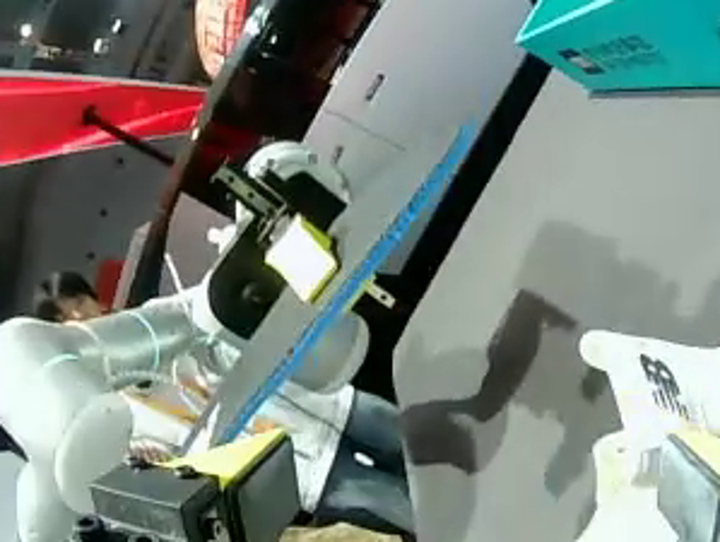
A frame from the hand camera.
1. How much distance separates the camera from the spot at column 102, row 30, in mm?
The depth is 5395 millimeters.
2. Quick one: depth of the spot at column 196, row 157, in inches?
The camera is 104.1 inches from the spot at column 196, row 157.
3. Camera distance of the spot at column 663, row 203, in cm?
Approximately 40.4 centimeters.
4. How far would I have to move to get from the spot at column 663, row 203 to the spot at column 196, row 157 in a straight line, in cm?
Straight line: 259.1 centimeters.
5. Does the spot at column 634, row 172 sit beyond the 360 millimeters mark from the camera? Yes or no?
Yes.
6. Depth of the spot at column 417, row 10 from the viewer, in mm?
2341 millimeters, roughly.
